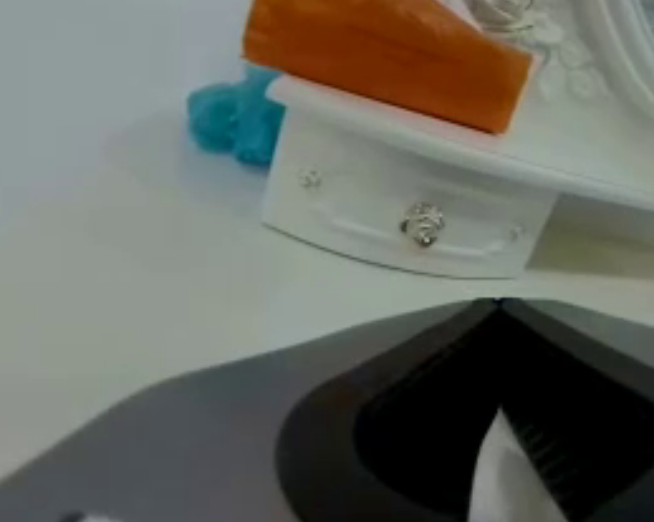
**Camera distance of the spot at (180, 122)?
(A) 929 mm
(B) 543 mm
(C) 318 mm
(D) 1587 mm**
(C)

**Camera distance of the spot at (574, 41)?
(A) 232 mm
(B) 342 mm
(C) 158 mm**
(A)

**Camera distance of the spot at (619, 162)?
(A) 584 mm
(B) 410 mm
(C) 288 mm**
(C)

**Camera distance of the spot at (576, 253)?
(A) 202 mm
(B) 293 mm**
(B)

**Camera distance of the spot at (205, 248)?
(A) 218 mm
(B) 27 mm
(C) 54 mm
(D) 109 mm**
(A)

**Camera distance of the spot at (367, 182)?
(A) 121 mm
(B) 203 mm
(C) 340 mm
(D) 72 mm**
(B)

